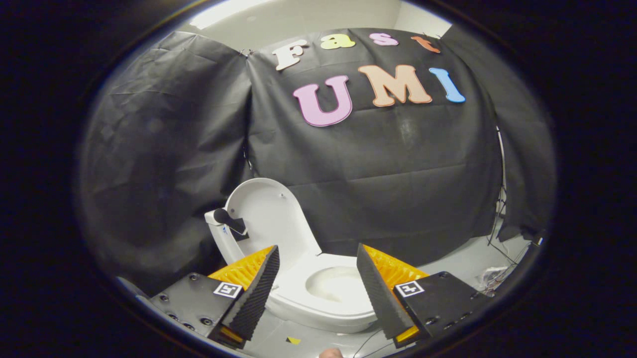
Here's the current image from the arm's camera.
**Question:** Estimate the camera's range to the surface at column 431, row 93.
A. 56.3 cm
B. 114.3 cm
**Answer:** A

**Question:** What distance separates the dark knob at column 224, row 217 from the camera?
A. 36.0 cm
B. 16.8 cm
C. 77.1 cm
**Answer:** A

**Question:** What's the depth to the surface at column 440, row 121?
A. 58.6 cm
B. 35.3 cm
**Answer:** A

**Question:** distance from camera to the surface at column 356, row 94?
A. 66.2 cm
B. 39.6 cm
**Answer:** A

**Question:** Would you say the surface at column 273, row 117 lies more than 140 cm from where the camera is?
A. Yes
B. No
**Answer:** B

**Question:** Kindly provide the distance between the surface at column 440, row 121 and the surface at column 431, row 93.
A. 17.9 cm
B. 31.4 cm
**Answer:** A

